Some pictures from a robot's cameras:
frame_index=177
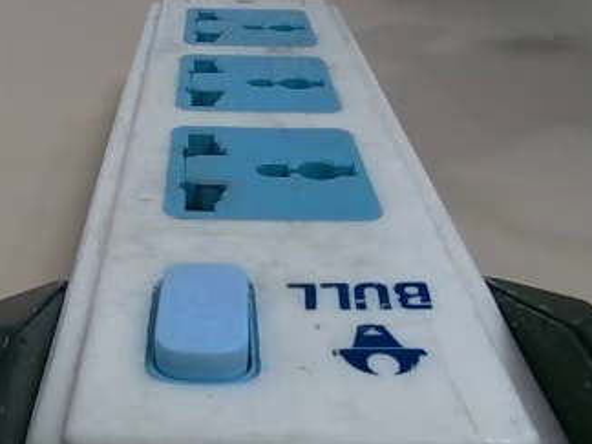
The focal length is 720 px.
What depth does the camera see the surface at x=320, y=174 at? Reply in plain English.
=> The camera's distance to the surface at x=320, y=174 comes out to 130 millimeters.
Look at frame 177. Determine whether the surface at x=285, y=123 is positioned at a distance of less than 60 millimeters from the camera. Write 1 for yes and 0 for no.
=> 0
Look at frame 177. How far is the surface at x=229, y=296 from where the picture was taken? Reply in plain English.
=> The camera's distance to the surface at x=229, y=296 comes out to 86 millimeters.
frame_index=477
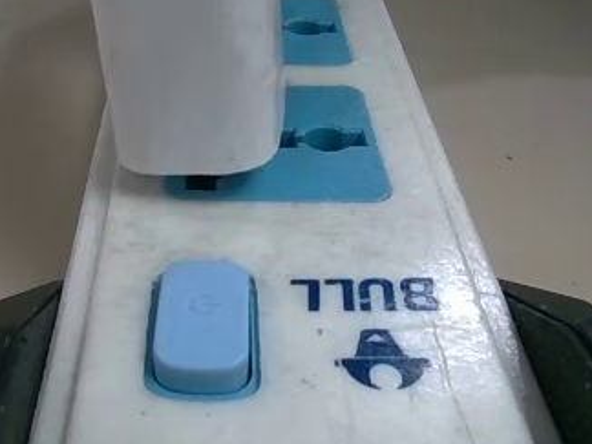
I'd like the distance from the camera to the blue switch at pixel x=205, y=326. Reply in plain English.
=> Measured from the camera, the blue switch at pixel x=205, y=326 is 81 millimeters away.
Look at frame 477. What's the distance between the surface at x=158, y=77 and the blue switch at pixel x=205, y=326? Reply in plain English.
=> The segment joining the surface at x=158, y=77 and the blue switch at pixel x=205, y=326 has a length of 31 millimeters.
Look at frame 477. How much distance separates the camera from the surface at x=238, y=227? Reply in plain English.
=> From where the picture was taken, the surface at x=238, y=227 is about 99 millimeters away.
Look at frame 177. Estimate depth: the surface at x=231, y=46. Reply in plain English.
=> The surface at x=231, y=46 is at a depth of 181 millimeters.
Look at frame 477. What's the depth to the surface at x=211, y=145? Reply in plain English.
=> The surface at x=211, y=145 appears at a camera distance of 96 millimeters.
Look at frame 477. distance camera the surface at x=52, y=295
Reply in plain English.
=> The camera sees the surface at x=52, y=295 at a depth of 90 millimeters.
